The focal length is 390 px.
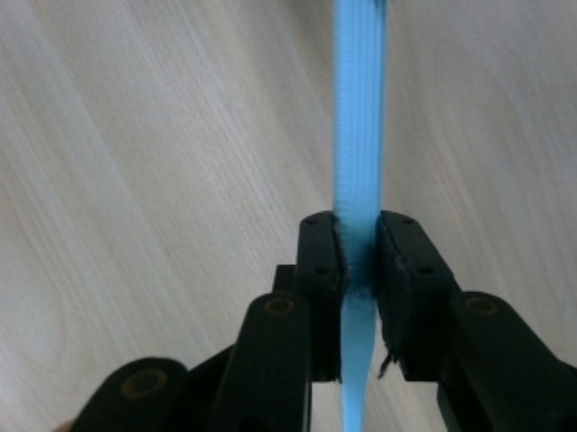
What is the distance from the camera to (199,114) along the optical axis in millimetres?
148

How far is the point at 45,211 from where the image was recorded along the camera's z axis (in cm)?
16.3

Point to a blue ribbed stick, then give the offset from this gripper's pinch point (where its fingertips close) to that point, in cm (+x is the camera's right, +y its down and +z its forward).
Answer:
(359, 108), offset (-0.5, -3.0, -3.0)

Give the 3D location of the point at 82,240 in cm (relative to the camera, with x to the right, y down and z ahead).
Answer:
(-8.1, 1.0, 16.3)

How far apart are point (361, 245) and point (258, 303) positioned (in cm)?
3.1

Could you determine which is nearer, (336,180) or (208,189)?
(336,180)

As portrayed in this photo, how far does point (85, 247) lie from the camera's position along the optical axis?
16.3cm

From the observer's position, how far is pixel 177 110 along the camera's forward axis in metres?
0.15

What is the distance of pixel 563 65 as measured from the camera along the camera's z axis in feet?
0.42

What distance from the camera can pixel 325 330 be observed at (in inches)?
2.85

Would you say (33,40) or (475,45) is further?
(33,40)

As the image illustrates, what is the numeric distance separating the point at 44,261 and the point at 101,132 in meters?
0.06

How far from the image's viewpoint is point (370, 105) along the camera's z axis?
8.2 cm

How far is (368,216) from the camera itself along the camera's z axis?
88mm

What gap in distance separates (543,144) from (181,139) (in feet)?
0.44

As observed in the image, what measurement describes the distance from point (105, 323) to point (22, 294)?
0.118 ft

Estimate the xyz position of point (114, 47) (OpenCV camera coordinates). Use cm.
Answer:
(-6.3, -6.2, 14.8)

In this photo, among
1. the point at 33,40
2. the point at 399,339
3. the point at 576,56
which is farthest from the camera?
the point at 33,40
